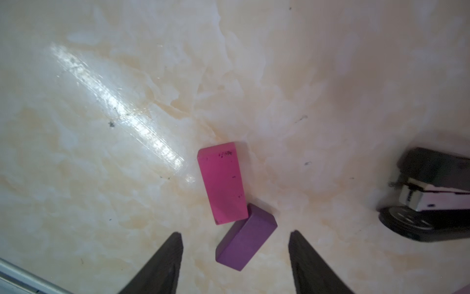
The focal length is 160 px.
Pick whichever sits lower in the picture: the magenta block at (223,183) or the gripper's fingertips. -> The gripper's fingertips are lower in the picture.
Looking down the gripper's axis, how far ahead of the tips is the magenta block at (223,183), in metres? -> The magenta block at (223,183) is 0.038 metres ahead.
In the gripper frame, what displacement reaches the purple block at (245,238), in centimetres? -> In the end effector's frame, the offset from the fingertips to the purple block at (245,238) is 1.0 centimetres to the right, 4.4 centimetres down and 3.5 centimetres forward.
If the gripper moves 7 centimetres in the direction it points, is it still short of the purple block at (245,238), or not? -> No.
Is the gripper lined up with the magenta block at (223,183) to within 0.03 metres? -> Yes.
